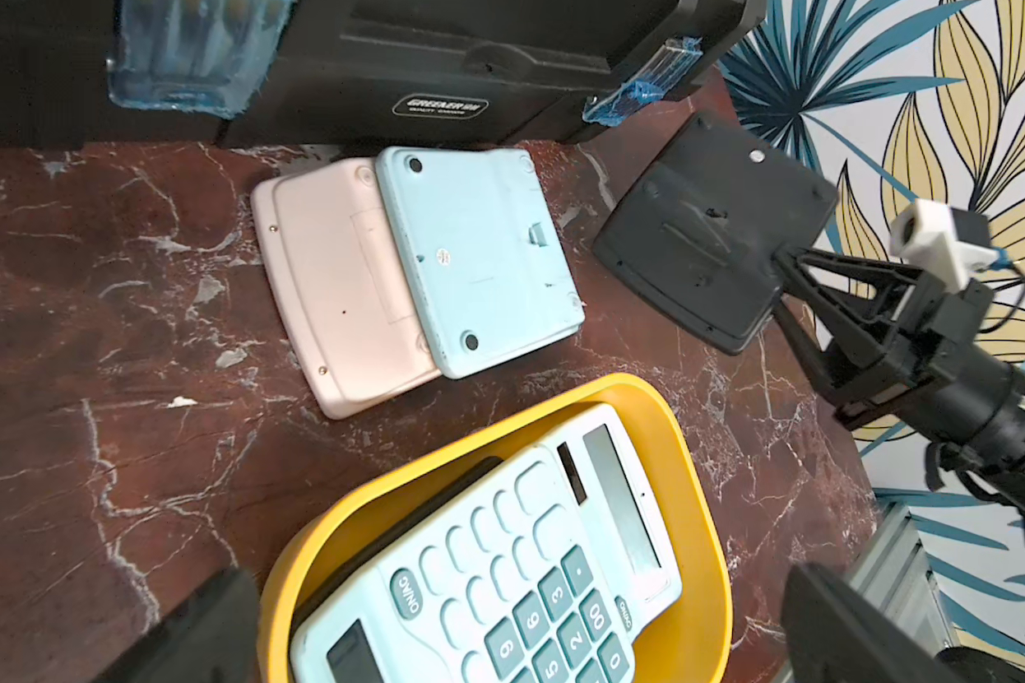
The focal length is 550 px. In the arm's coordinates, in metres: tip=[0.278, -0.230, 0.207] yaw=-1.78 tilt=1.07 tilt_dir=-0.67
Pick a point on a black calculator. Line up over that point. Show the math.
Black calculator: at (706, 237)
Spot straight below the gripper: (223, 565)
Offset right in the picture: about 0.240 m
Offset up in the picture: about 0.186 m
Picture right, in the arm's axes = (cos(yaw), sin(yaw)) = (cos(-1.78), sin(-1.78)) = (-0.208, -0.978)
Picture up, in the arm's axes = (-sin(yaw), cos(yaw)) = (0.978, -0.208)
Move = offset right * picture right + offset up * picture up = 0.240 * (-0.208, -0.978) + 0.186 * (0.978, -0.208) = (0.132, -0.273) m
Target = tip + move = (0.278, -0.230) + (0.132, -0.273) = (0.410, -0.503) m
Length of the move = sqrt(0.132^2 + (-0.273)^2) = 0.303 m
Lined up already (within 0.02 m)? 0.303 >= 0.02, so no
